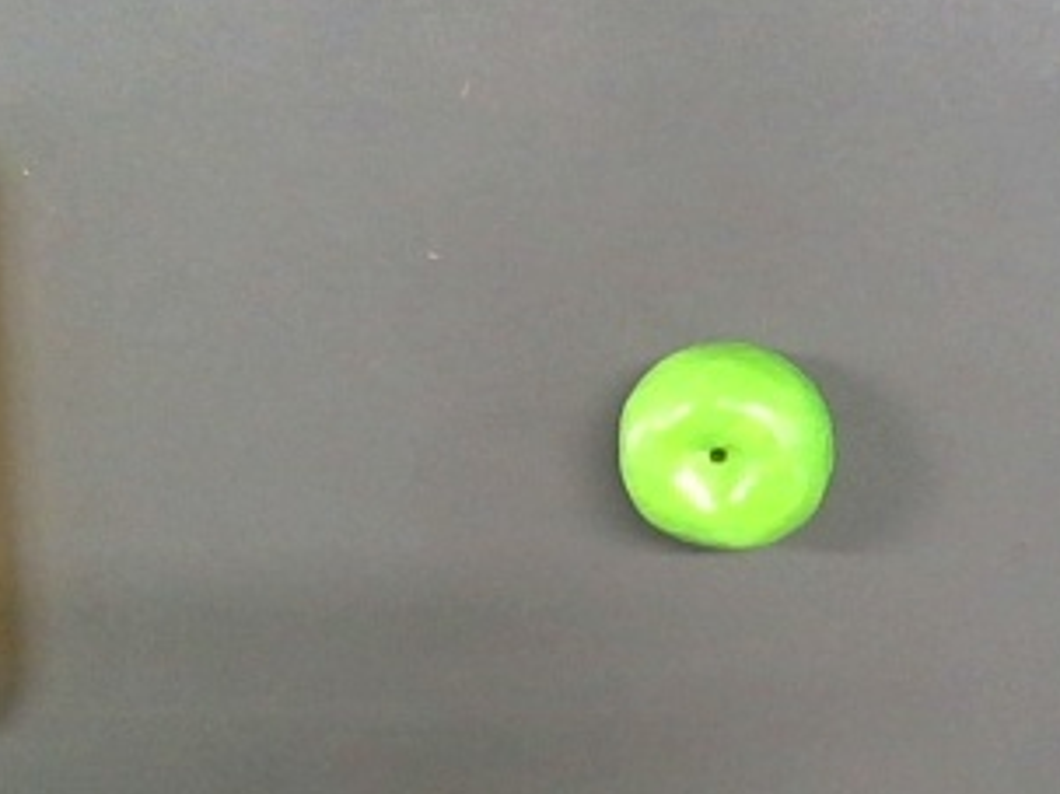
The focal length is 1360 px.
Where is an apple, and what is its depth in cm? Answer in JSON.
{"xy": [729, 431], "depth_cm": 47.5}
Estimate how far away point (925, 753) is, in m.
0.567
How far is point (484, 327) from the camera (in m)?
0.536
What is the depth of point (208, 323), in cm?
54.1
